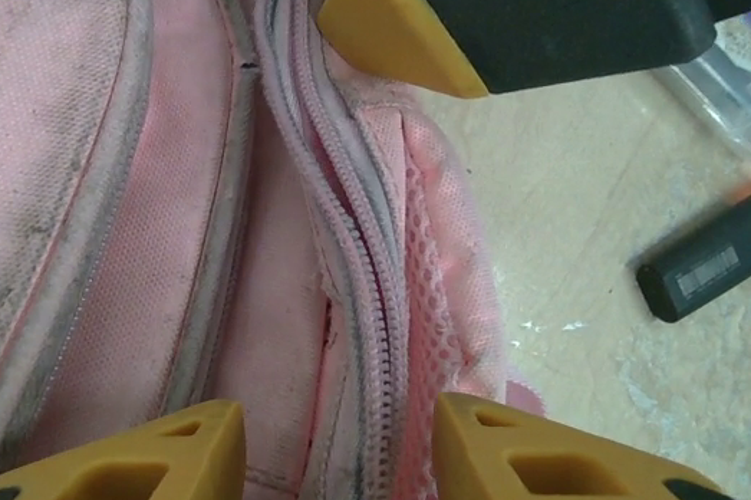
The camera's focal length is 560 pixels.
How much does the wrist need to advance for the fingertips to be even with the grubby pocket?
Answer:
15 millimetres
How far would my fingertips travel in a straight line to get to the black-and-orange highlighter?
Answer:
192 millimetres
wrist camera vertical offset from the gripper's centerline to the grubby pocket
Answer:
up by 41 millimetres
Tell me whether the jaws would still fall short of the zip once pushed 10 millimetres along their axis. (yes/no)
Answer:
yes
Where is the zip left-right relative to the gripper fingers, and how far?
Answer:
right by 4 millimetres
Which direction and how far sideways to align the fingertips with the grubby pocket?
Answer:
left by 53 millimetres
